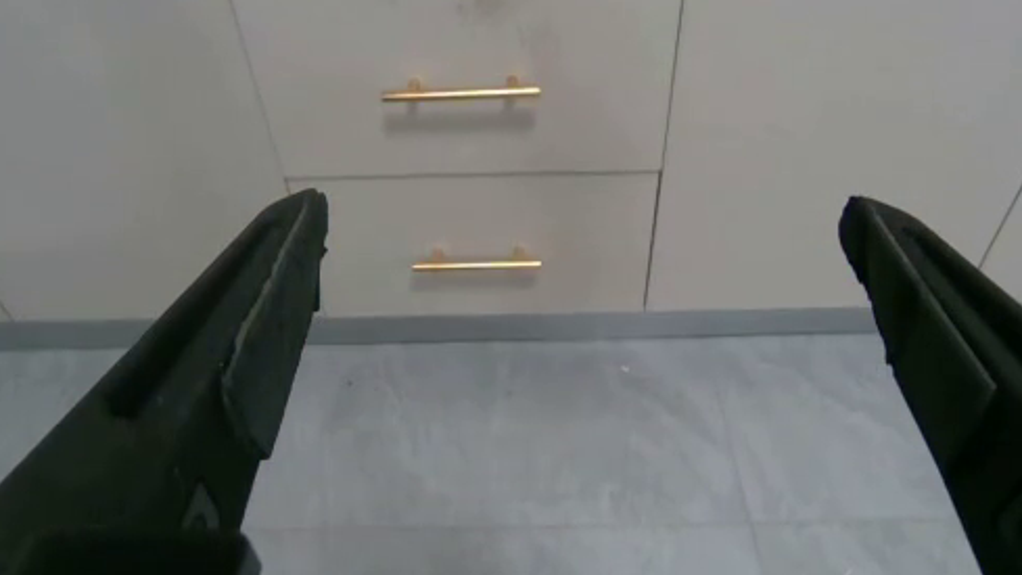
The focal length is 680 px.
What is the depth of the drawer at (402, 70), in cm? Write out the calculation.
Actual size ≈ 40.8 cm
Endpoints: (255, 74), (671, 65)
Apparent size = √((671 - 255)² + (74 - 65)²) = 416 px
Depth = focal length × actual size / apparent size = 680 × 40.8 / 416 = 66.7 cm
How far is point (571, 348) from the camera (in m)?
0.948
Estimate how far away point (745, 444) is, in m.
0.838
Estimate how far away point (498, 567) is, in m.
0.750
